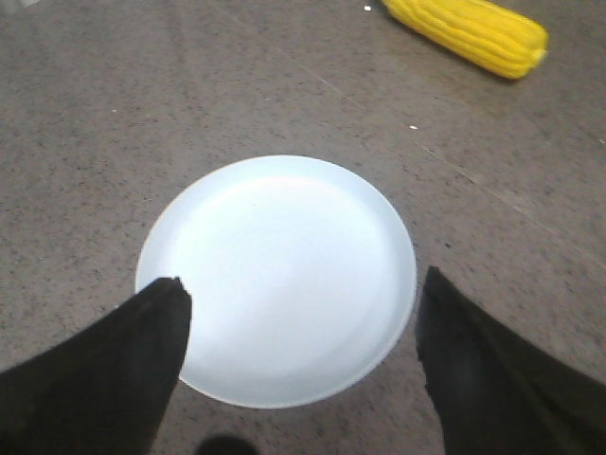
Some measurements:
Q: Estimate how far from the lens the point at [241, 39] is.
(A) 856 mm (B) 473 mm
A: B
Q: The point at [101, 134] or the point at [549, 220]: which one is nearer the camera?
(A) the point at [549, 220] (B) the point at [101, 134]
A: A
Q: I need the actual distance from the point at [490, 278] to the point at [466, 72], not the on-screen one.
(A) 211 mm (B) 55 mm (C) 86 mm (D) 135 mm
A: A
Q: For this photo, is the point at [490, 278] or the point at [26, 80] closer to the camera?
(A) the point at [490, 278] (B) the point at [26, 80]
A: A
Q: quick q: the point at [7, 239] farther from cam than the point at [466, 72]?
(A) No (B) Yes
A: A
